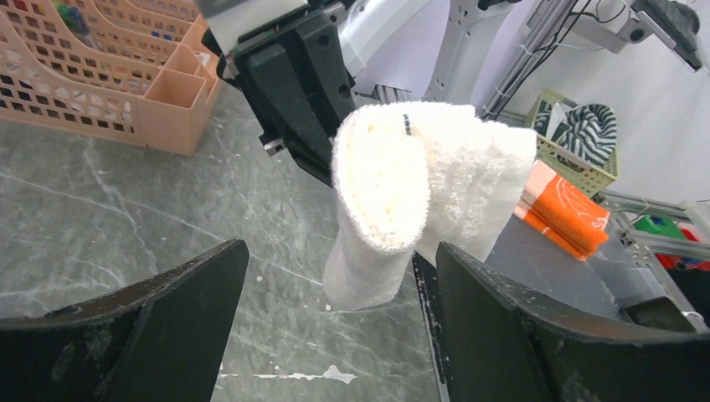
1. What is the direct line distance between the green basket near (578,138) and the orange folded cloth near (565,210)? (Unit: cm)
25.2cm
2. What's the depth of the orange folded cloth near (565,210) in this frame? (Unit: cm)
66.1cm
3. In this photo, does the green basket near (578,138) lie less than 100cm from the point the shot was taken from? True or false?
True
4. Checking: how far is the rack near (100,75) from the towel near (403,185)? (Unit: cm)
57.3cm
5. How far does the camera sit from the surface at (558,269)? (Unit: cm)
63.9cm
